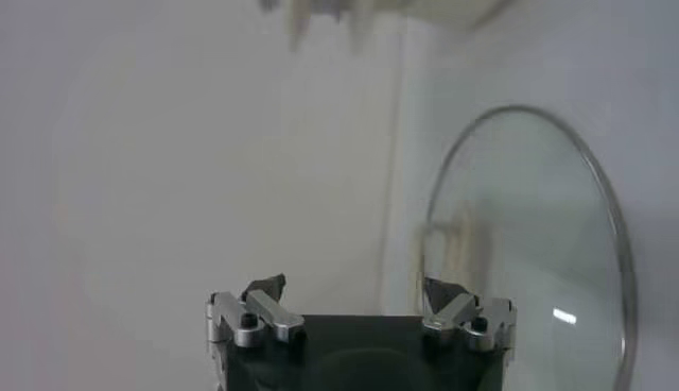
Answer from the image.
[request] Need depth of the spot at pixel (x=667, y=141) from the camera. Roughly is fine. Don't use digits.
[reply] Eighteen centimetres
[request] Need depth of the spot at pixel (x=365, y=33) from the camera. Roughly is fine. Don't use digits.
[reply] Sixty-five centimetres
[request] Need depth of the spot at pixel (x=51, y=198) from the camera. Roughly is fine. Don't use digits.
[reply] Sixty centimetres
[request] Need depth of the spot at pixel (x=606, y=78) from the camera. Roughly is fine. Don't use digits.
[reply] Twenty-two centimetres
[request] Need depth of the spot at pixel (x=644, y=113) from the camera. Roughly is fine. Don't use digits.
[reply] Nineteen centimetres
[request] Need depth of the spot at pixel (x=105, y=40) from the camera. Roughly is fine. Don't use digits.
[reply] Sixty centimetres
